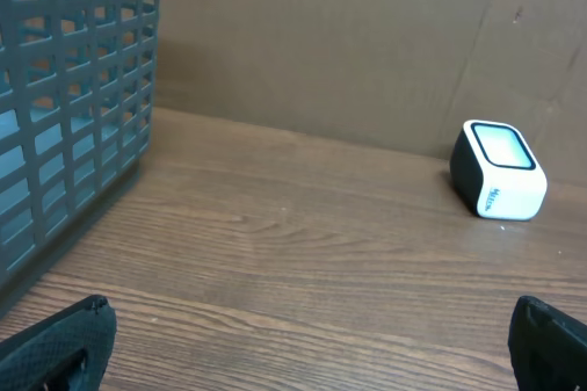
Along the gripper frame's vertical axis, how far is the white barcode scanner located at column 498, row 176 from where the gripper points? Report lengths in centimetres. Down by 12.2 cm
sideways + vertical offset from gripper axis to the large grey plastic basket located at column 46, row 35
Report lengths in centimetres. Left by 15.7 cm, up by 5.3 cm
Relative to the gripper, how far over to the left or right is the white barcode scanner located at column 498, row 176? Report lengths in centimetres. Right by 23.2 cm
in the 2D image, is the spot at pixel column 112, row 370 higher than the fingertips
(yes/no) No
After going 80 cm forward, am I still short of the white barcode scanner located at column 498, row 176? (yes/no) No
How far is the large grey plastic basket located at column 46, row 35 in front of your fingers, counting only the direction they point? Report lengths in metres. 0.170 m
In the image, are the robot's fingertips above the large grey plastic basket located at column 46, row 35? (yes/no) No
